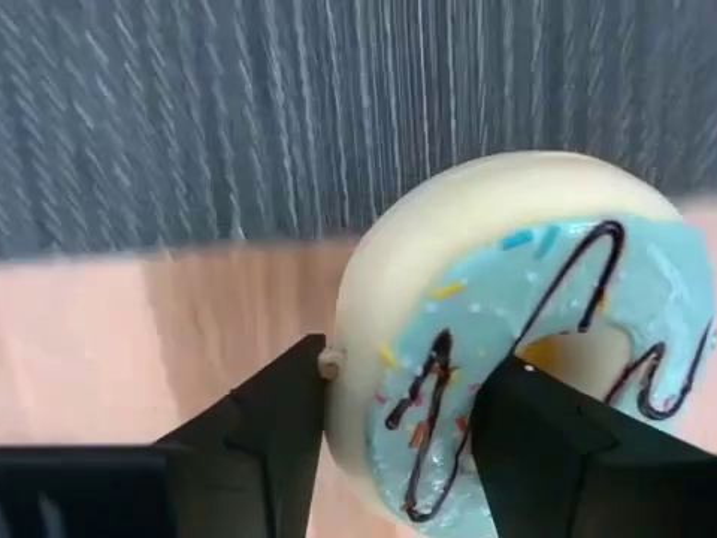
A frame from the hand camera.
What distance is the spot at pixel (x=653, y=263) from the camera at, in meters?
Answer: 0.087 meters
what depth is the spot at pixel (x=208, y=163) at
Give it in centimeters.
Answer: 13.1 centimeters
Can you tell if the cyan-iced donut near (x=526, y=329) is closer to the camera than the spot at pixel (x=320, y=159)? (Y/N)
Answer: Y
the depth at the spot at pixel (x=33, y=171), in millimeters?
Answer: 131 millimeters
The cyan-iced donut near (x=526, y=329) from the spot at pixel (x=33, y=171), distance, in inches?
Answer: 5.2 inches
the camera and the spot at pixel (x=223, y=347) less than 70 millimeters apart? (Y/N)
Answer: N
